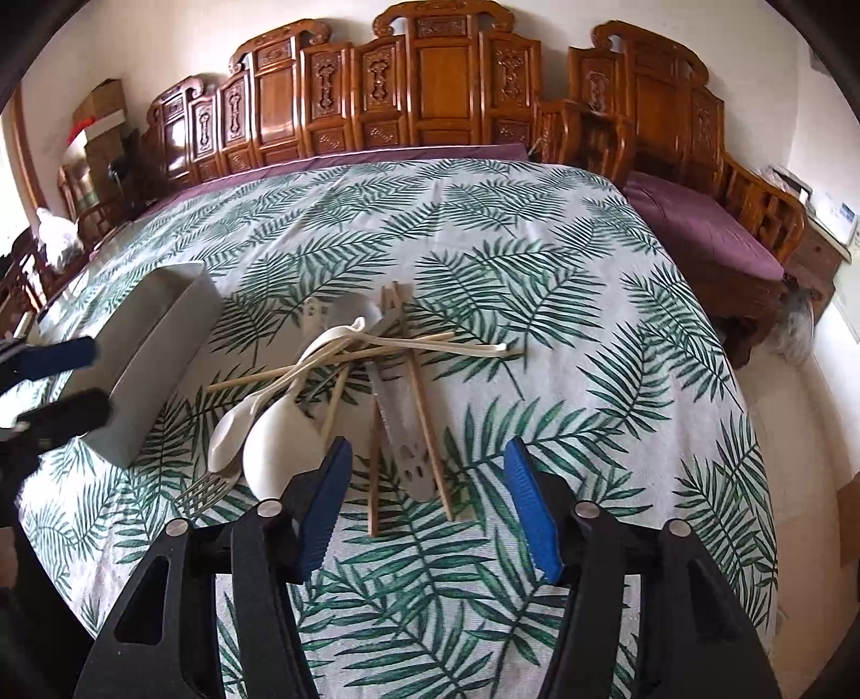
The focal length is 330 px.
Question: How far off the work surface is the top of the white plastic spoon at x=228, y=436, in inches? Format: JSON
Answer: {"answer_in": 0.9}

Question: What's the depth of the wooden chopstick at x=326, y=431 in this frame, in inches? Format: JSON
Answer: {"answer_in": 7.8}

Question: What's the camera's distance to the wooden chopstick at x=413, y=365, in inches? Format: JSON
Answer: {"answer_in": 9.1}

